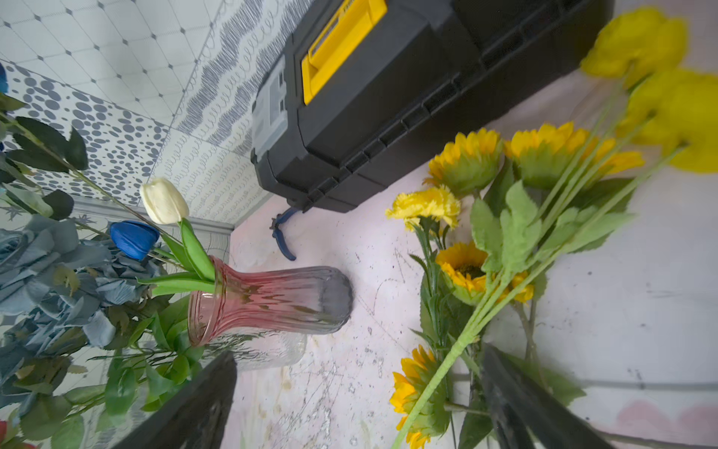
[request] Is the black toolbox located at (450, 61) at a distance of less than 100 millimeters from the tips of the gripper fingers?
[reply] No.
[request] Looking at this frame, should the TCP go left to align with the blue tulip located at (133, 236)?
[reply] Yes.
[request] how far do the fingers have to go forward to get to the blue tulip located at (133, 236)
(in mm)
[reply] 169 millimeters from the fingertips.
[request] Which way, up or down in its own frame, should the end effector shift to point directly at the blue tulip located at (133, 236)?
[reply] You'd move down.
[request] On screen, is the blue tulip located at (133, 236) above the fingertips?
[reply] Yes.
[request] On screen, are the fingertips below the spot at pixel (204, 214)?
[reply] Yes.
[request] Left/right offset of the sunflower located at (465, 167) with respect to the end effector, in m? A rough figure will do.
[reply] My estimate is 0.11 meters right.
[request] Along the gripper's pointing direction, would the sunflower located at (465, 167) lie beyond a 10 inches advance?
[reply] No.
